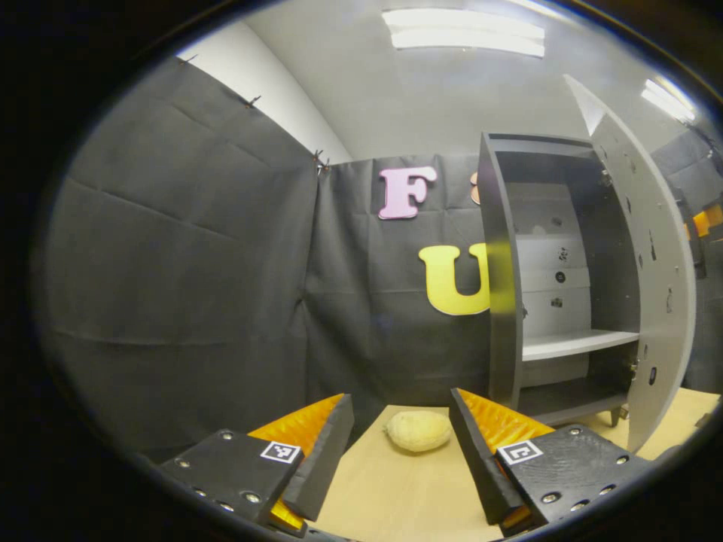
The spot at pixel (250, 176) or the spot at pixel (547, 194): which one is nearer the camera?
spot at pixel (547, 194)

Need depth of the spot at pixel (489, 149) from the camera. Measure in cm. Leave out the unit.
51.8

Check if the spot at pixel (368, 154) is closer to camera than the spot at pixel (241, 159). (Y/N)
N.

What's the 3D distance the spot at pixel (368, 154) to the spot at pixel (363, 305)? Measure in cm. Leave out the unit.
269.6

